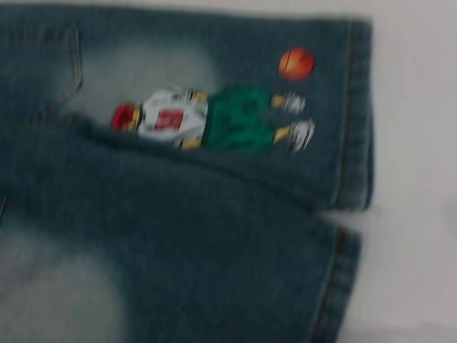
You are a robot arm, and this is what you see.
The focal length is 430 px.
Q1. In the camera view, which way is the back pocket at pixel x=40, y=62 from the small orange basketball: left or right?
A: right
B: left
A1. B

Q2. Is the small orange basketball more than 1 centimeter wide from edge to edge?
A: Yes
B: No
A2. A

